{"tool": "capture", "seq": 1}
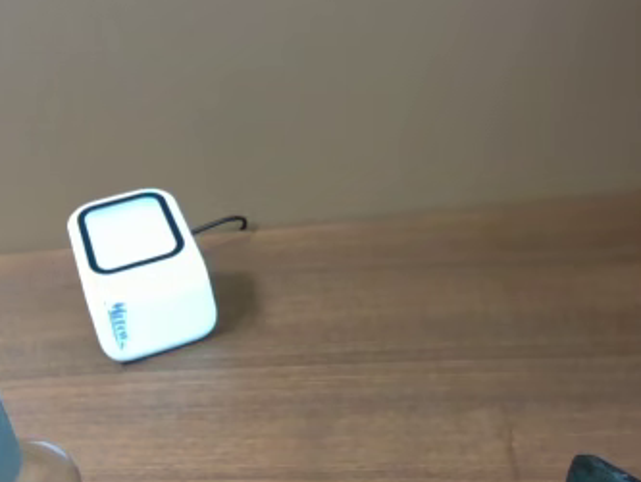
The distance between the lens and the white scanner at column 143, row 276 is 44.0 centimetres.
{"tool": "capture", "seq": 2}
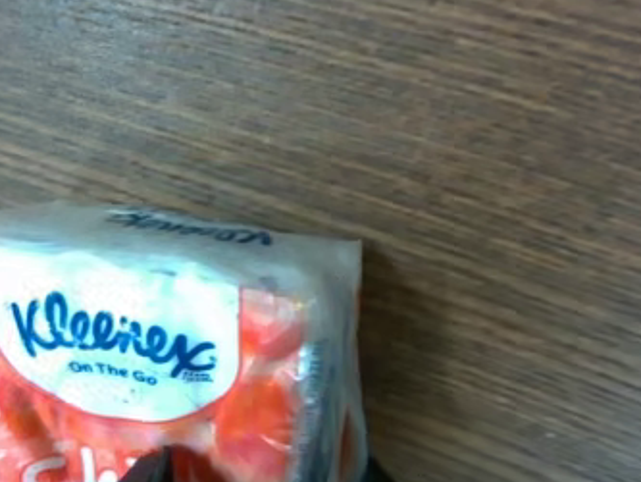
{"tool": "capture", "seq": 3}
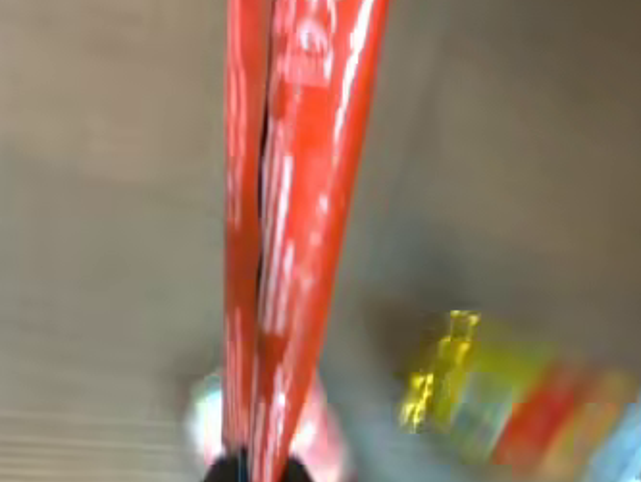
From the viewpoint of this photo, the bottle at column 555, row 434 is 27.2 centimetres away.
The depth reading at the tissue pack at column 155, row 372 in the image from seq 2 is 8.1 centimetres.
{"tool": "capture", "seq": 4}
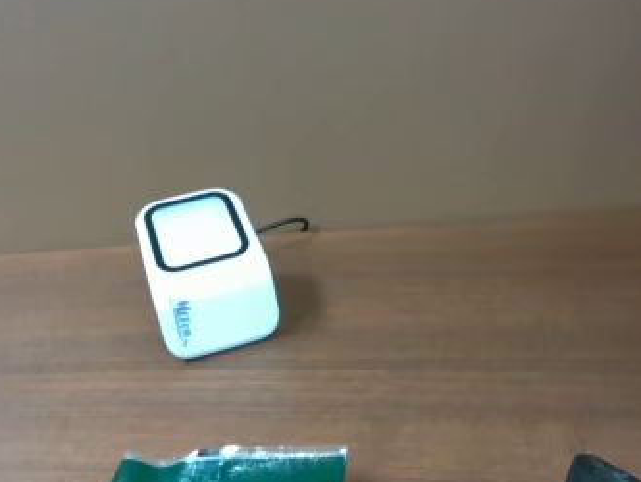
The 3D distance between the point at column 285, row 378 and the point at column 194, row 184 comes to 28.4 centimetres.
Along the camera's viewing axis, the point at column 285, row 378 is 42.5 centimetres out.
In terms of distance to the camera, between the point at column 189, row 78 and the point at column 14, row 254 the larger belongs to the point at column 14, row 254.
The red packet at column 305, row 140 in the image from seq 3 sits 6.8 centimetres from the camera.
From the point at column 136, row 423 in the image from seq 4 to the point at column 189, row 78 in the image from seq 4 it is 33.4 centimetres.
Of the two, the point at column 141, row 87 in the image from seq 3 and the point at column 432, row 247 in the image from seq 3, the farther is the point at column 432, row 247 in the image from seq 3.
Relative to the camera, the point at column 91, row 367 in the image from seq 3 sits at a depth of 26.7 centimetres.
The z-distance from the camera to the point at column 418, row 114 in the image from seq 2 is 8.8 centimetres.
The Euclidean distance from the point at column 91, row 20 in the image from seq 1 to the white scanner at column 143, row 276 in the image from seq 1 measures 25.9 centimetres.
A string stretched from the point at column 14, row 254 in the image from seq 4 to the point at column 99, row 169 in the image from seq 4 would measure 15.4 centimetres.
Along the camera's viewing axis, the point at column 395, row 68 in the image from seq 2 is 8.7 centimetres out.
